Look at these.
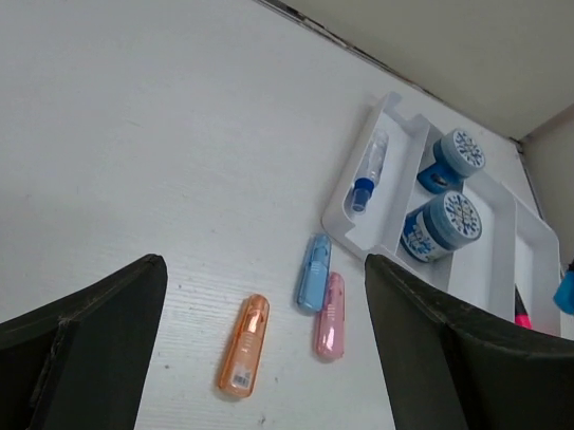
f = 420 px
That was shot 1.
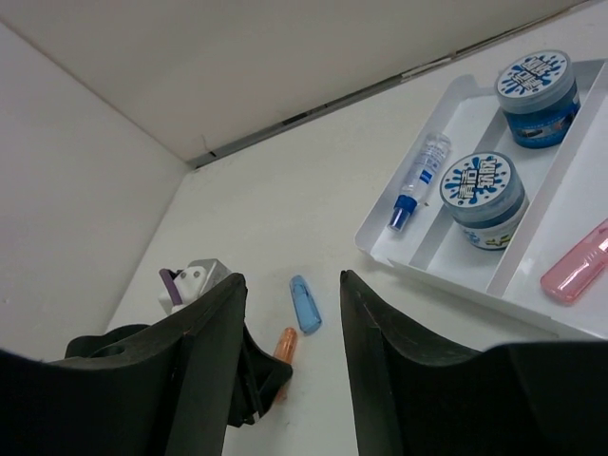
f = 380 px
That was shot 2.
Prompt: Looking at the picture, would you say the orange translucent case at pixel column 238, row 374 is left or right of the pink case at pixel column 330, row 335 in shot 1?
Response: left

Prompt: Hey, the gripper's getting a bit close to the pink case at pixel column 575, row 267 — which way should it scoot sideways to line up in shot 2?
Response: right

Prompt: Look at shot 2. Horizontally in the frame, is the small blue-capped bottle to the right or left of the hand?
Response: right

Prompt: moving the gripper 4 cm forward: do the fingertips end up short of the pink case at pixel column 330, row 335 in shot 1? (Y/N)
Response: Y

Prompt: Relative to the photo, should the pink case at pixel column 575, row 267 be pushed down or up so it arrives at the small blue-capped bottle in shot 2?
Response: up

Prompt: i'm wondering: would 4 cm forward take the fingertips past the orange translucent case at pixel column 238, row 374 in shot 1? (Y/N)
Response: Y

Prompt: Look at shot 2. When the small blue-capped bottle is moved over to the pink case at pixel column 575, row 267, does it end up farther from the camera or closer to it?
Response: closer

